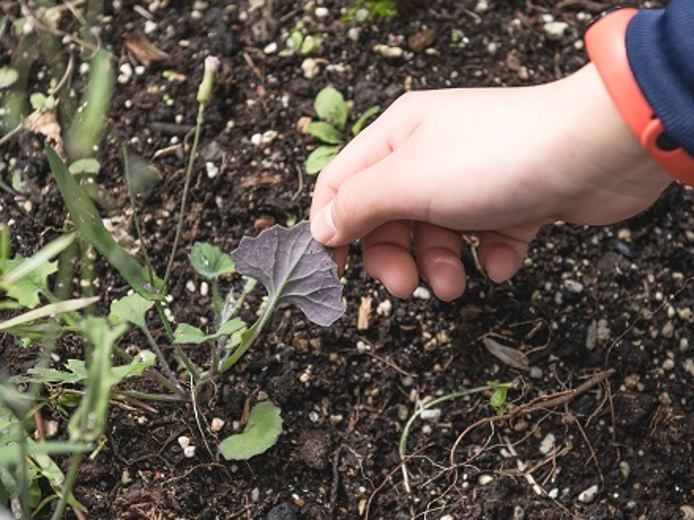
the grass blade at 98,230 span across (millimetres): 8
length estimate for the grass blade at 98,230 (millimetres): 62
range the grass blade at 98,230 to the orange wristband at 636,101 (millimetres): 184
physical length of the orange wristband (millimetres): 63
